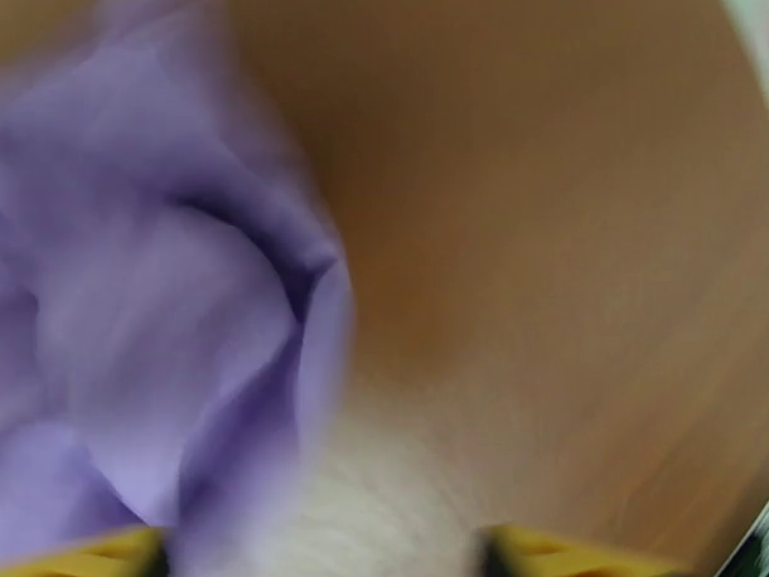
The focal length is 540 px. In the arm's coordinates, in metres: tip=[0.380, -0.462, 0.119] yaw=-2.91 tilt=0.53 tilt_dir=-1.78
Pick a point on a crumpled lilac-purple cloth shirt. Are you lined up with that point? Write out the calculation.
Crumpled lilac-purple cloth shirt: at (82, 304)
Where the gripper would land: (279, 424)
Gap right in the image: about -0.064 m
Gap up in the image: about 0.041 m
Image right, in the arm's axes = (cos(yaw), sin(yaw)) = (cos(-2.91), sin(-2.91)) = (-0.973, -0.230)
Image up, in the arm's axes = (-sin(yaw), cos(yaw)) = (0.230, -0.973)
Move = gap right * image right + gap up * image up = -0.064 * (-0.973, -0.230) + 0.041 * (0.230, -0.973) = (0.072, -0.025) m
Target = tip + move = (0.380, -0.462) + (0.072, -0.025) = (0.452, -0.487) m
Length of the move = sqrt(0.072^2 + (-0.025)^2) = 0.076 m
Lined up (within 0.02 m)? 0.076 >= 0.02, so no
